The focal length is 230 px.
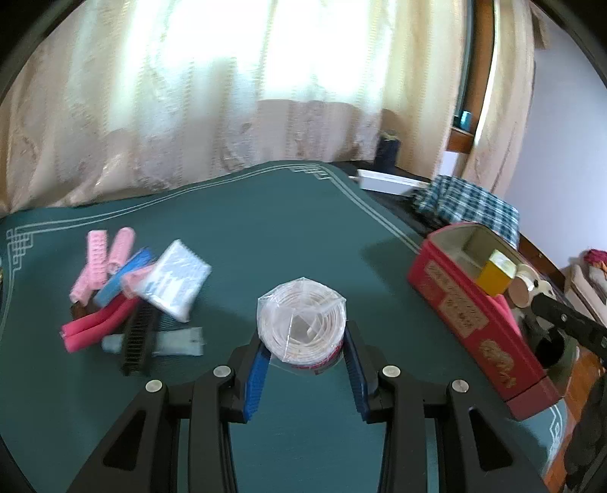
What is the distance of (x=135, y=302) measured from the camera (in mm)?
197

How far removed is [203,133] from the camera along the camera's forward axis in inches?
13.25

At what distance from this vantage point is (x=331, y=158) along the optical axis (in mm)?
559

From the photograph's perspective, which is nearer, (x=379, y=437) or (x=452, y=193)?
(x=379, y=437)

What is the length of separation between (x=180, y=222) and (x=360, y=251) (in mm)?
271

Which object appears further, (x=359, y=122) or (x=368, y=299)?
(x=359, y=122)

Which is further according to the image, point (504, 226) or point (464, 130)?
point (464, 130)

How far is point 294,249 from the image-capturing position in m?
0.29

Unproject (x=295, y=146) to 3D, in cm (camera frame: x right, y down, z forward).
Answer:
(-2.5, -27.6, 48.6)

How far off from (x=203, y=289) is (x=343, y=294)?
150 millimetres

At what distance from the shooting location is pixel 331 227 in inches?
13.17

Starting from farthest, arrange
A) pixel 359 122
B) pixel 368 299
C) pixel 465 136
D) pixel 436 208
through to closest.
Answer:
pixel 465 136 > pixel 359 122 > pixel 436 208 > pixel 368 299

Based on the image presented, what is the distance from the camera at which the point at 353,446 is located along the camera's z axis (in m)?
0.14

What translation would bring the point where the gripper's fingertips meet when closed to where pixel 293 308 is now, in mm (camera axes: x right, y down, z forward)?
(-5, -17, -33)

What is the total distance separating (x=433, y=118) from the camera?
0.45 metres

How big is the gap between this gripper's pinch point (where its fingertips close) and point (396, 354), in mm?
117

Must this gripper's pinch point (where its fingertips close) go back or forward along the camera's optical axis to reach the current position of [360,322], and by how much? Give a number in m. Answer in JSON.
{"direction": "forward", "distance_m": 0.091}

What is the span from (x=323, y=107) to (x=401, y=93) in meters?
0.26

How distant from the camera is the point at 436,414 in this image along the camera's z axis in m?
0.06

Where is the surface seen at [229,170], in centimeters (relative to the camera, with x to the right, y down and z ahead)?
(-16.2, -20.2, 44.0)

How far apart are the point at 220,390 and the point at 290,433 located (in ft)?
0.37

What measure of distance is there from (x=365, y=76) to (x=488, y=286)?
51.4cm

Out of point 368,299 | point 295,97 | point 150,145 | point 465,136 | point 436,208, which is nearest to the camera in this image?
point 368,299

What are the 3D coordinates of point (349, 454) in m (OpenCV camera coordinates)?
(0.032, 0.140, 0.131)

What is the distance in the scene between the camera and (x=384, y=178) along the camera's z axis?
447 mm

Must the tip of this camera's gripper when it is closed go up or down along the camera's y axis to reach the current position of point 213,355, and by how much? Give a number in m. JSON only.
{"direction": "down", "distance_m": 0.043}

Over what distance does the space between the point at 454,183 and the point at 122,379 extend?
0.59 meters
